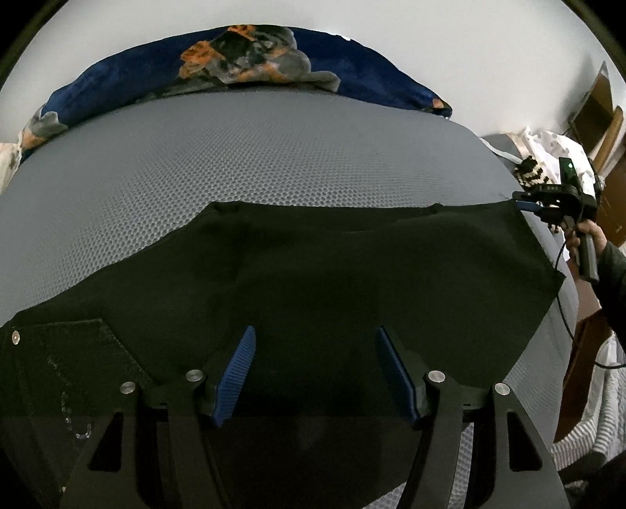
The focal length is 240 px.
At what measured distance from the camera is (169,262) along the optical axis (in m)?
0.142

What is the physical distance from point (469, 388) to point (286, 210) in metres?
0.173

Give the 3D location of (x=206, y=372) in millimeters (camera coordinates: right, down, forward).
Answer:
(-38, 39, 73)

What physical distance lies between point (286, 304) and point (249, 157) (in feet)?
0.570

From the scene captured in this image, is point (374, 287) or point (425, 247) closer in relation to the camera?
point (374, 287)

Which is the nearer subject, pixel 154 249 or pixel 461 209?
pixel 154 249

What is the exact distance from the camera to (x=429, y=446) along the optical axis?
1.70 inches

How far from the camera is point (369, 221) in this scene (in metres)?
0.206

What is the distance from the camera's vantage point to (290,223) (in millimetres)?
181

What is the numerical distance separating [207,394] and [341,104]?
445 mm

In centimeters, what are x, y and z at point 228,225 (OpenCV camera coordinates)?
(-6.0, -2.7, 16.2)

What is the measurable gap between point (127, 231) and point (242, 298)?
0.429 feet

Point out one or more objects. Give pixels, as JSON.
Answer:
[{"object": "wooden door", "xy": [603, 114]}, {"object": "grey mesh mattress", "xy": [254, 157]}]

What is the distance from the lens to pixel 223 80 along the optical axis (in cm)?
29.5

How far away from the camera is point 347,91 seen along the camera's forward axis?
1.213 feet

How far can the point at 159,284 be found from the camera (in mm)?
132

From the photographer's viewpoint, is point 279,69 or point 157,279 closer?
point 157,279

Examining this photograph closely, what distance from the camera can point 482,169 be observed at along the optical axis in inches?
15.45
